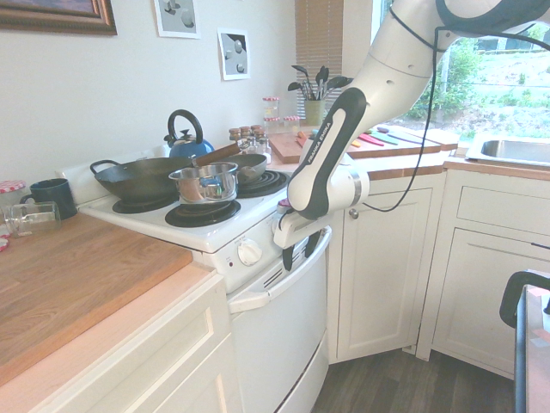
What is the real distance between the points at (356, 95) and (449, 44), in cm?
15.1
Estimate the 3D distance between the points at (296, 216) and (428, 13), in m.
0.46
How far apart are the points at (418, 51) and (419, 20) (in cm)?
4.1
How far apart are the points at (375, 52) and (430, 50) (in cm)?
8.4
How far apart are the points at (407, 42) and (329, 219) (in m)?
0.49
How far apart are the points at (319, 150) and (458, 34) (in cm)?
26.4
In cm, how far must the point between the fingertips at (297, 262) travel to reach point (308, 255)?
4.1
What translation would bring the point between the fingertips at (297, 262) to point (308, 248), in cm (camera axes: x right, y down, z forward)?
2.9, -3.7, 1.5
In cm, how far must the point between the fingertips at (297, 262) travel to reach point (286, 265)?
5.2
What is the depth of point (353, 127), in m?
0.56
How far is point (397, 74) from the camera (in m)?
0.53
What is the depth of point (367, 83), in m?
0.55
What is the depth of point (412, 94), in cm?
54.7
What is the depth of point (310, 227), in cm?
83.9
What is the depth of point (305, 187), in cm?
63.3
